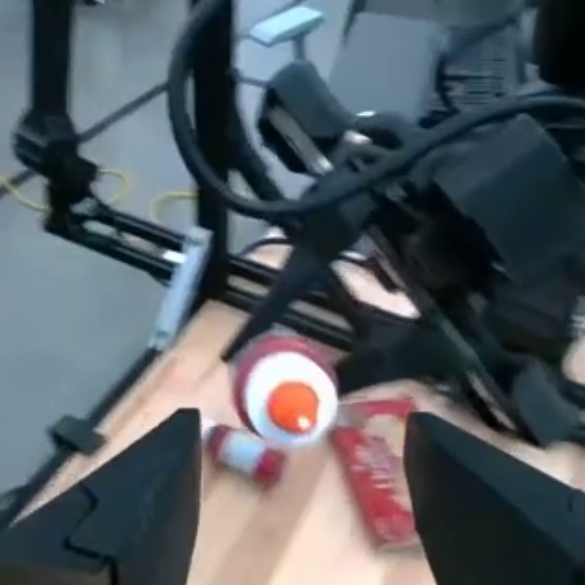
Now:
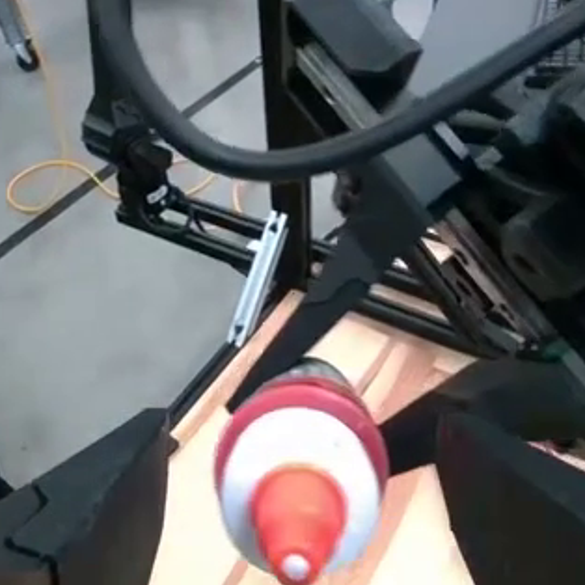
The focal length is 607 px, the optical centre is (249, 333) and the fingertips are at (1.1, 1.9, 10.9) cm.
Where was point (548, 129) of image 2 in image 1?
[428, 188]
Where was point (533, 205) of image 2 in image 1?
[423, 227]
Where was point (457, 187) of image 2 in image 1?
[376, 211]
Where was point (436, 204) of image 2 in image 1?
[364, 223]
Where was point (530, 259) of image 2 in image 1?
[419, 260]
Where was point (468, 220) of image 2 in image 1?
[383, 233]
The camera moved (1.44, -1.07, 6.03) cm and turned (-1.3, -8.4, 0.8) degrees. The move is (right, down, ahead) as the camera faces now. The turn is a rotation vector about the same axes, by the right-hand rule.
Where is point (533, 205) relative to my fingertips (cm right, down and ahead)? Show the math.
In image 1: (423, 227)
Lens distortion: small
Corrected for the turn = (423, 227) rotated by (1.3, 8.4, -0.8) degrees = (524, 203)
Disparity in x = 524 - 533 = -9 px, too small to triangulate
Estimated depth ≈ 14.1 cm
Right of the camera = (x - centre x) · depth / focal length = (533 - 249) · 14.1 / 607 = 6.6 cm
Down from the camera = (y - centre y) · depth / focal length = (205 - 333) · 14.1 / 607 = -3.0 cm
Offset = (right, down, depth) - fingertips = (6.6, -3.0, 14.1) - (1.1, 1.9, 10.9) = (5.5, -4.9, 3.2) cm
Would the fingertips close on that exact spot? no
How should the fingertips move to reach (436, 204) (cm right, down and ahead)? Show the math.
In image 1: (364, 223)
Lens distortion: too large to triangulate
Estimated depth ≈ 15.0 cm
Right of the camera = (x - centre x) · depth / focal length = (436 - 249) · 15.0 / 607 = 4.6 cm
Down from the camera = (y - centre y) · depth / focal length = (204 - 333) · 15.0 / 607 = -3.2 cm
Offset = (right, down, depth) - fingertips = (4.6, -3.2, 15.0) - (1.1, 1.9, 10.9) = (3.5, -5.1, 4.1) cm
Would the fingertips close on that exact spot? no
